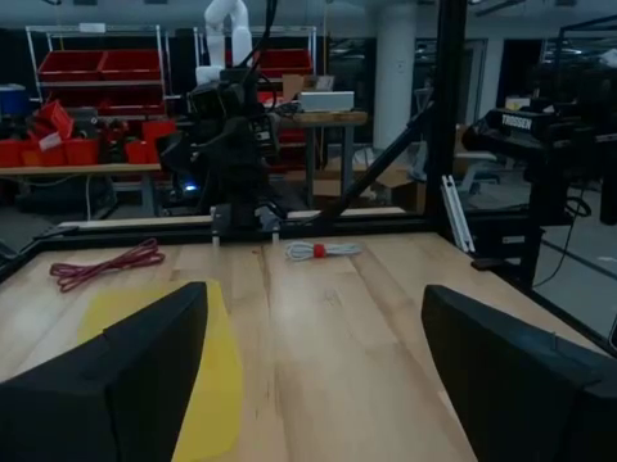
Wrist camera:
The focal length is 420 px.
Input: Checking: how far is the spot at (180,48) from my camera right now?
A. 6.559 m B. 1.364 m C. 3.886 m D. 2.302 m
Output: C.
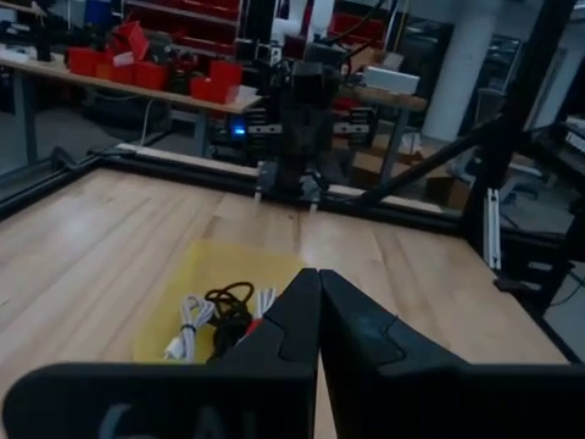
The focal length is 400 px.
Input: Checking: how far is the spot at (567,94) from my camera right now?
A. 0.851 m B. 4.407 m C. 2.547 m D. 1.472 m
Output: B.
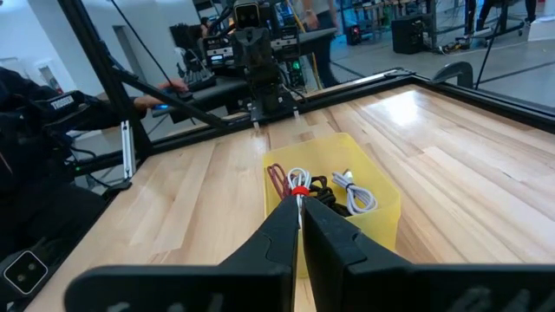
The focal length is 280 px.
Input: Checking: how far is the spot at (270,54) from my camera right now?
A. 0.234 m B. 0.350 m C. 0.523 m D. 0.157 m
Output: C.
